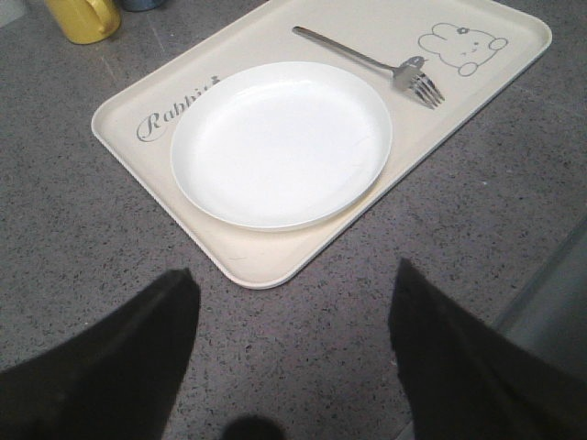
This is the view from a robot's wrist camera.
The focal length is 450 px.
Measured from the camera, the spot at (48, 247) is 36.1cm away.
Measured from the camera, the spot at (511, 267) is 30.2cm away.
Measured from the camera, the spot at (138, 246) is 35.0cm away.
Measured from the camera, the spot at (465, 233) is 32.1cm away.
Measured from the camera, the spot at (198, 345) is 29.9cm away.
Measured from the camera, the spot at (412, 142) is 37.3cm away.
